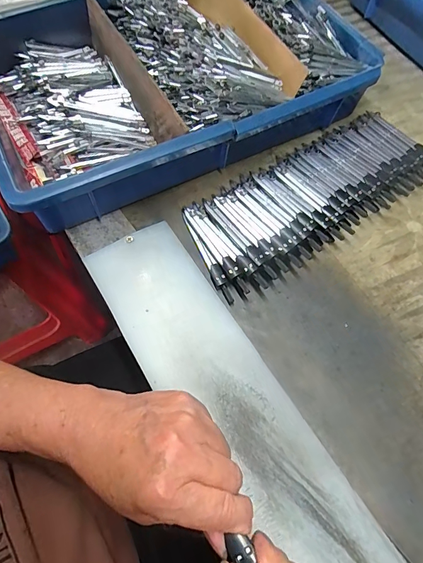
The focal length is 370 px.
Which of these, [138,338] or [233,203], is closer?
[138,338]

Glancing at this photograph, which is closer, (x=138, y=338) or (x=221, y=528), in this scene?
(x=221, y=528)

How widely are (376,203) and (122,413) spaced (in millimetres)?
331

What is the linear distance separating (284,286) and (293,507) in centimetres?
18.1

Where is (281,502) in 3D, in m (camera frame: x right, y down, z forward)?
(0.052, 0.163, 0.289)

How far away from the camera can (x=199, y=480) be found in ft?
0.685

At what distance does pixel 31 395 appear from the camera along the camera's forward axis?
24.5 centimetres

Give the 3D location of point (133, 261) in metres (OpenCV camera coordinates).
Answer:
(-0.077, -0.020, 0.361)

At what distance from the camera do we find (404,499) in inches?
11.91

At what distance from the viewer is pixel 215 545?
21.7 cm

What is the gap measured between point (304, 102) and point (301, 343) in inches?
9.46

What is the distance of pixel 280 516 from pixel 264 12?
0.493 metres

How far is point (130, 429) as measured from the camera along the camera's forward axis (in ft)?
0.738

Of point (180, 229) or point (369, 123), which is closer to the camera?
point (180, 229)

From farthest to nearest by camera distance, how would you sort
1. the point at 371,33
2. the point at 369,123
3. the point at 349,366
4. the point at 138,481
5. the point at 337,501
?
the point at 371,33 → the point at 369,123 → the point at 349,366 → the point at 337,501 → the point at 138,481

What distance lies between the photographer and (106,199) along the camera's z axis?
0.359 meters

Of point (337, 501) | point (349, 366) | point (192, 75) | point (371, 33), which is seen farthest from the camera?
point (371, 33)

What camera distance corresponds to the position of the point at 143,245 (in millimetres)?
373

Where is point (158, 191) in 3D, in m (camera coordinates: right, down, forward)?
(-0.058, -0.099, 0.402)

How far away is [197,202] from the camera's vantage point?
400 millimetres

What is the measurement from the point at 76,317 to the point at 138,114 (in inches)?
21.46

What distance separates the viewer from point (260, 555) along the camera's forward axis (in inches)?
8.32

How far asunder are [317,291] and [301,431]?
130 millimetres
